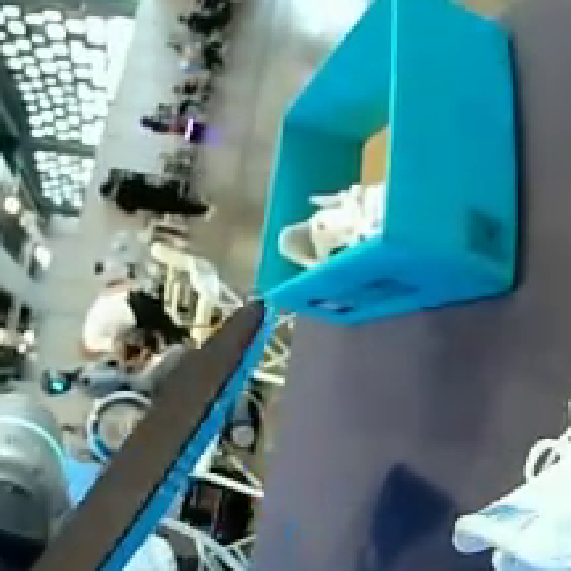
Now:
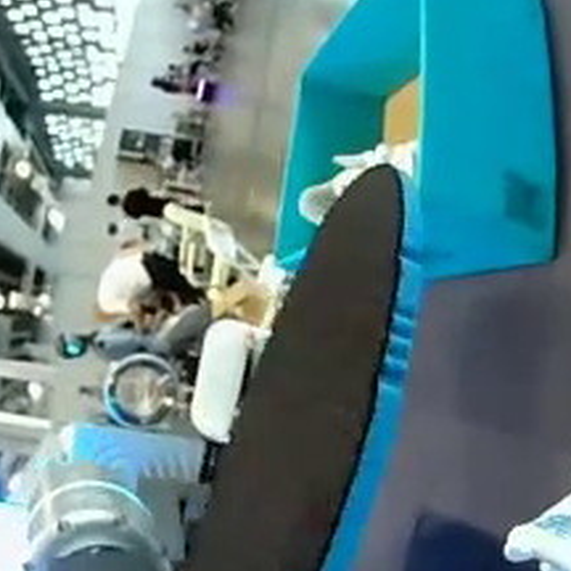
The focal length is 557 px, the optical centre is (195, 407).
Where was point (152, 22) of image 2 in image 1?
[143, 61]
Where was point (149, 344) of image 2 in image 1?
[132, 383]
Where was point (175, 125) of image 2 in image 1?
[163, 165]
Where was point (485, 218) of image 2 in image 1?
[448, 252]
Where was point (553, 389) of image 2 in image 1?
[513, 410]
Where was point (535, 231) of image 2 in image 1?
[496, 263]
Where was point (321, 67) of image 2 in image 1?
[302, 110]
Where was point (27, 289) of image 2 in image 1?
[12, 326]
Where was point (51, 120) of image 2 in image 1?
[40, 157]
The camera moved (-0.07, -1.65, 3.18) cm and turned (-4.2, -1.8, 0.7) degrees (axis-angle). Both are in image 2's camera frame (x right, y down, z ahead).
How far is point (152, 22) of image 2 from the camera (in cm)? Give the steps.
Same point in image 1: (143, 61)
Lens distortion: too large to triangulate
Depth by eye ≈ 626.8 cm
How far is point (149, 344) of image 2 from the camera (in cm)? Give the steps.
Same point in image 1: (132, 383)
Lens distortion: small
Without the rotation = (132, 383) rotated by (4.2, 1.8, -0.7) degrees = (149, 343)
Disparity in y = 343 - 344 = -1 px, too small to triangulate
Depth by eye ≈ 358.9 cm
